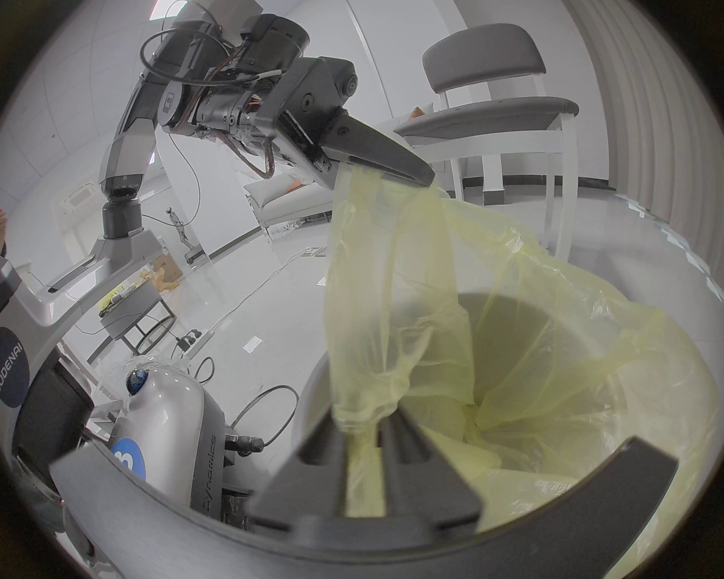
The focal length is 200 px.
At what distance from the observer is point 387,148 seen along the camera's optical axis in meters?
0.104

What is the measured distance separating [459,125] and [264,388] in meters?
0.727

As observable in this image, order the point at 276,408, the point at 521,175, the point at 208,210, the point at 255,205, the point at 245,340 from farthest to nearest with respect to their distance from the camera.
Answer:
1. the point at 208,210
2. the point at 255,205
3. the point at 521,175
4. the point at 245,340
5. the point at 276,408

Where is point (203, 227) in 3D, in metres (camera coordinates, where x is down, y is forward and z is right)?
(-1.064, 2.733, -2.741)

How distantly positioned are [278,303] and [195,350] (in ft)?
1.433

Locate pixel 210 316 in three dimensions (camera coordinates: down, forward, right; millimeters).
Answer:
(155, 939, -859)

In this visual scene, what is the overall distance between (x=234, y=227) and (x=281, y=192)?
1.496m

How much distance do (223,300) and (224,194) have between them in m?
2.930

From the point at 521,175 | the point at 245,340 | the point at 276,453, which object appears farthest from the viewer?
the point at 521,175

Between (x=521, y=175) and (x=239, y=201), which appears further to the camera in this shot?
(x=239, y=201)

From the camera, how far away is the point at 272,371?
19.32 inches

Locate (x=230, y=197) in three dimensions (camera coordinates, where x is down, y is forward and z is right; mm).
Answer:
(-1648, 2920, -2358)

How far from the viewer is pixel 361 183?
0.112 meters

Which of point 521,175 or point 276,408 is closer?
point 276,408

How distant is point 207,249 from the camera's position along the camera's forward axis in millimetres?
2887

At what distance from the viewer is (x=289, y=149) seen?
0.098 meters

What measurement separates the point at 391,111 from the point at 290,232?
5.698ft

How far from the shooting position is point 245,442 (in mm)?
231

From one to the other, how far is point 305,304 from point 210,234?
339.4 centimetres

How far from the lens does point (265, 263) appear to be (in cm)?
140.8

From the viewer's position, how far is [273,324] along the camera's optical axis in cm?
68.5

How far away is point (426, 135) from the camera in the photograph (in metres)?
0.318

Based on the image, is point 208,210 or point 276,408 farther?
point 208,210
